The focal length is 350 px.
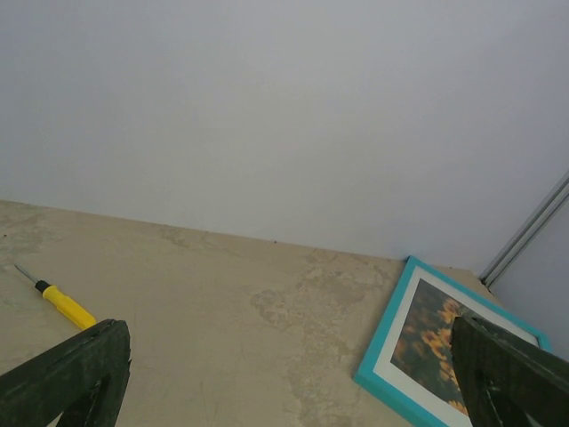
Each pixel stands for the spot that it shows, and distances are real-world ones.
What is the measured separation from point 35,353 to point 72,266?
14.7 centimetres

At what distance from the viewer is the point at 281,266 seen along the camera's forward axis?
67.5 centimetres

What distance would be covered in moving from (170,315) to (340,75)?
1.483 ft

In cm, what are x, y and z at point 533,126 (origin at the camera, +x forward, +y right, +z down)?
(70.1, 50.7, -17.9)

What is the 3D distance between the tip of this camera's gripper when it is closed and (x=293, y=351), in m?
0.455

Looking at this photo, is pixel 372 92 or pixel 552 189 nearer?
pixel 372 92

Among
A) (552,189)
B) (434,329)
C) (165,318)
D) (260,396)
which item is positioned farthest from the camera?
(552,189)

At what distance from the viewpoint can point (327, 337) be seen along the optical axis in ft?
1.850

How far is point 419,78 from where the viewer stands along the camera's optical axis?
0.590 metres

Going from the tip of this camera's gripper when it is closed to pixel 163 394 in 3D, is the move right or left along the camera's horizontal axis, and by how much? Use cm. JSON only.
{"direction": "left", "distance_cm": 14.5}

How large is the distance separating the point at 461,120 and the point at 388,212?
229 mm

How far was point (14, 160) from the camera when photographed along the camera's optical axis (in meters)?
0.533

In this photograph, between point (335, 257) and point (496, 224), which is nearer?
point (335, 257)

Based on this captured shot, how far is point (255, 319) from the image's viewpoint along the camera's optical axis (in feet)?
1.786

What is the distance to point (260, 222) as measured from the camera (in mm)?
703

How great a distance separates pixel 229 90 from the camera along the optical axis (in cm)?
53.8

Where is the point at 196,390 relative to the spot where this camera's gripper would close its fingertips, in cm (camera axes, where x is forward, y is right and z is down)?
(32.4, -11.0, 18.0)

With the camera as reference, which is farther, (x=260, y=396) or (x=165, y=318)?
(x=165, y=318)

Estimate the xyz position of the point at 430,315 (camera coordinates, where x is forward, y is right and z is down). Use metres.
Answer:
(0.693, 0.291, 0.202)

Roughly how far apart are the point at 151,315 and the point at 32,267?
18.0 cm

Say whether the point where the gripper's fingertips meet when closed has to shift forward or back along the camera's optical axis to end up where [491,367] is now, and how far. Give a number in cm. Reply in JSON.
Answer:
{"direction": "back", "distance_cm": 1.9}

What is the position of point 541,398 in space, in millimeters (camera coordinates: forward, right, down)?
(62, 46, 33)

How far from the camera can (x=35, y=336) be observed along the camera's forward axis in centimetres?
40.6

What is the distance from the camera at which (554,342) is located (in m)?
0.783

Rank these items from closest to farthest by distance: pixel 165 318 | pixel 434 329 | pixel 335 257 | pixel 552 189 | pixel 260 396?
pixel 260 396, pixel 165 318, pixel 434 329, pixel 335 257, pixel 552 189

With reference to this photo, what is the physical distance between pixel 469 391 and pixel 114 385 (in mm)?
90

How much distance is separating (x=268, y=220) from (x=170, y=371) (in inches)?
13.68
